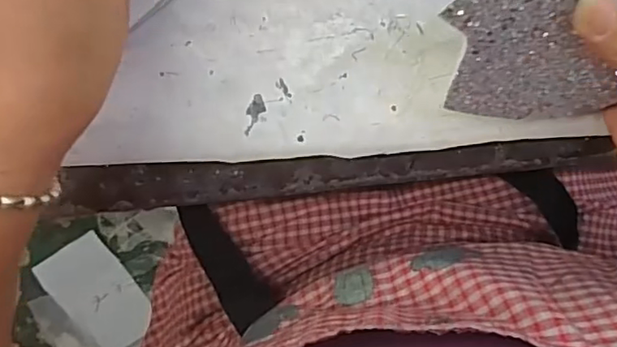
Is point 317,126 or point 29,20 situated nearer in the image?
point 29,20

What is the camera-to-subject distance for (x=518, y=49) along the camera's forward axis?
0.231m

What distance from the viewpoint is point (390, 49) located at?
0.935 ft

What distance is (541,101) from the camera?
25.0cm

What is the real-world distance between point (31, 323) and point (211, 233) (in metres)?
0.805

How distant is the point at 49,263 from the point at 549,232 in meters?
0.907

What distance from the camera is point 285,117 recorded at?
0.294 metres

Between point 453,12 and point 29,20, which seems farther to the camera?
point 453,12

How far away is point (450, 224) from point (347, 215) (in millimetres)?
83

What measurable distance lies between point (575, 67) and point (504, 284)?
0.109m

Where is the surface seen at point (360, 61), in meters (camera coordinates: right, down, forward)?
(0.027, -0.058, 0.286)

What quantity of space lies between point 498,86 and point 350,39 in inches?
3.18

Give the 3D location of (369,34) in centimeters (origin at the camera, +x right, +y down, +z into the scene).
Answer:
(3.1, -7.1, 28.4)

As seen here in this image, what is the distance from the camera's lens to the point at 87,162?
1.023ft

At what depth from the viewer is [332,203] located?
460 millimetres

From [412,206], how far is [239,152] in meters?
0.195

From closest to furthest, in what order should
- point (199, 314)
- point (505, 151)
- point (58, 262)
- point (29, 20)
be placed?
1. point (29, 20)
2. point (505, 151)
3. point (199, 314)
4. point (58, 262)

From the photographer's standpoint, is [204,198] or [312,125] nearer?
[312,125]

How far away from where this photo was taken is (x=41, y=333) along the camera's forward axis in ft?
3.688

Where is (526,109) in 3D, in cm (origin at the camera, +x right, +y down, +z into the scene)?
(10.3, -3.0, 25.5)

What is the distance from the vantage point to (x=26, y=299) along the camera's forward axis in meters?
1.086

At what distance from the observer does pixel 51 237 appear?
1.081 meters

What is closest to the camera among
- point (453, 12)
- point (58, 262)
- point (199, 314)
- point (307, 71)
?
point (453, 12)
